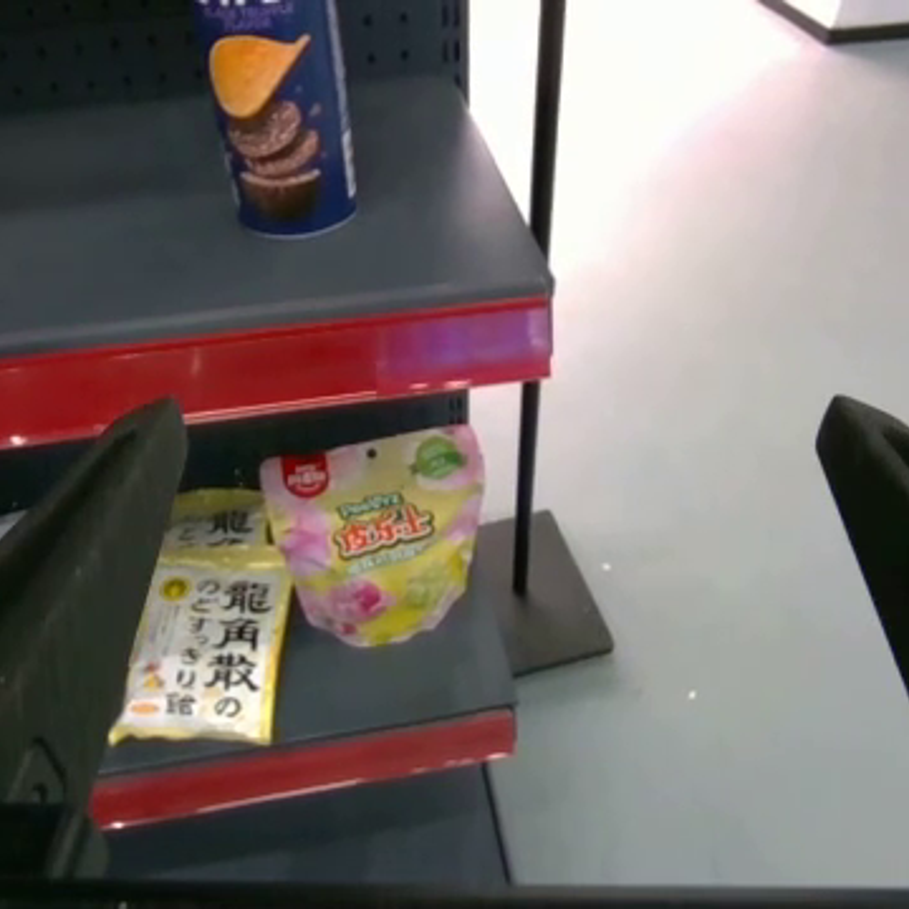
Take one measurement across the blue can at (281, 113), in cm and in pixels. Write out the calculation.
True size ~ 6.5 cm
Edge pixels: (217, 122), (347, 105)
Size in the image = sqrt((347 - 217)**2 + (122 - 105)**2) = 131 px
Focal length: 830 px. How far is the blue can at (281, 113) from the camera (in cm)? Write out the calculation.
Distance = focal length * true size / size in the image = 830 * 6.5 / 131 = 41.2 cm
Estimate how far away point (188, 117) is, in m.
0.57
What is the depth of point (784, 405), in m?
1.79
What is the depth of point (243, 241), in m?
0.44
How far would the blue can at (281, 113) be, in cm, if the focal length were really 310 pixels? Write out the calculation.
Distance = focal length * true size / size in the image = 310 * 6.5 / 131 = 15.4 cm
